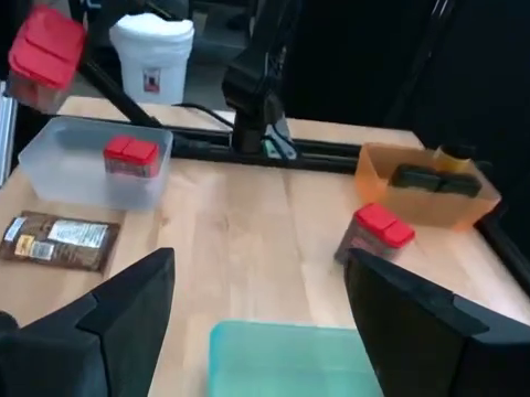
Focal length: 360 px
length (the brown packet at column 51, row 240): 0.12 m
estimated 3D distance, the brown packet at column 51, row 240 to the box at column 443, row 210: 0.54 m
closer: the brown packet at column 51, row 240 or the box at column 443, row 210: the brown packet
